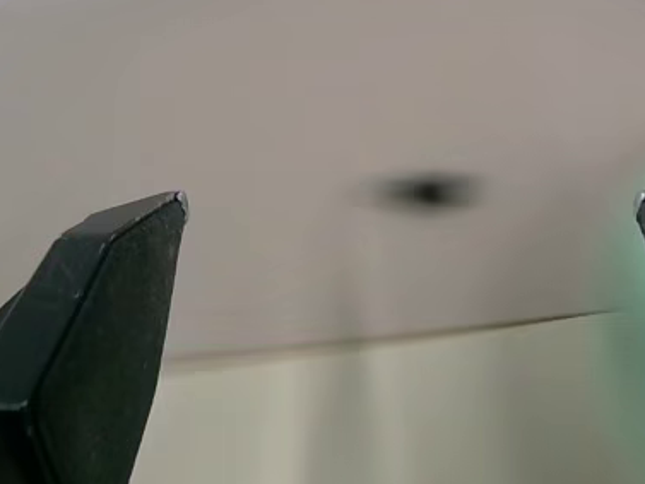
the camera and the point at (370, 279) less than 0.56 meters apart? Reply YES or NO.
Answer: YES
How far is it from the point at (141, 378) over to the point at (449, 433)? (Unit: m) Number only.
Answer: 0.124
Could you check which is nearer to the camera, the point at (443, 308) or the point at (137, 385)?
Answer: point at (137, 385)
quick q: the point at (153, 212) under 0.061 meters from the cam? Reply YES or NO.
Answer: NO
